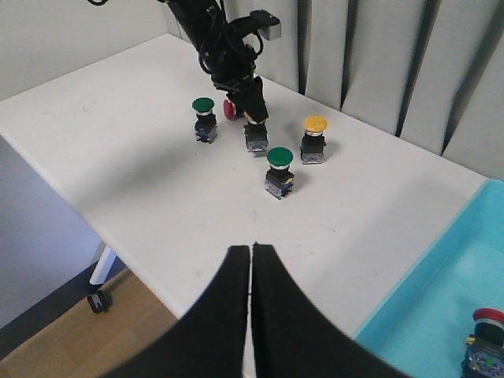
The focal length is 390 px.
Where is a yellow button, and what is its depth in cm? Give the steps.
Position in the image: (316, 124)
Edges: (303, 124), (326, 124)
Size in the image = 326 − 303 = 23 px
Actual size ≈ 3.6 cm
Depth = focal length × actual size / size in the image = 390 × 3.6 / 23 = 61.0 cm
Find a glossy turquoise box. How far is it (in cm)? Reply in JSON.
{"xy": [419, 328], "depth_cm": 45.0}
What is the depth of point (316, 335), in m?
0.069
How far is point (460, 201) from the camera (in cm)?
59.7
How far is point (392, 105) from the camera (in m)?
0.678
